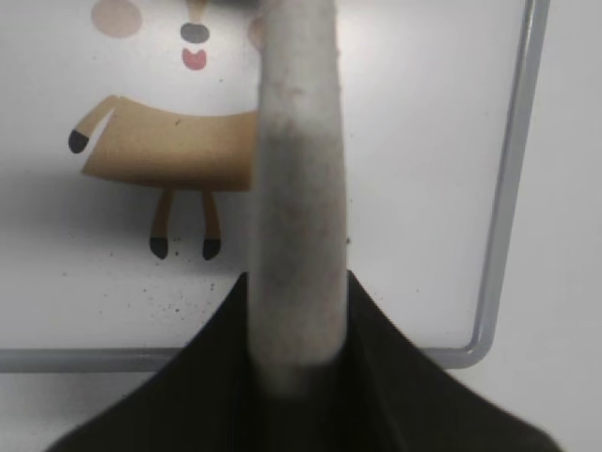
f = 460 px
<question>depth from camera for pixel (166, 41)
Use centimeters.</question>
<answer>13.5 cm</answer>
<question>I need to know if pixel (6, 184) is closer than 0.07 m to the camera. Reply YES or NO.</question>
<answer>NO</answer>
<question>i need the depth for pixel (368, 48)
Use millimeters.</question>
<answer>143 mm</answer>
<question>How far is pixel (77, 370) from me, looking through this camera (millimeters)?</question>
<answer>154 mm</answer>
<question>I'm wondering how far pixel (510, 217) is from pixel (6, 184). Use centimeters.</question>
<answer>16.2 cm</answer>
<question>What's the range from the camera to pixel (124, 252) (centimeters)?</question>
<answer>14.6 cm</answer>
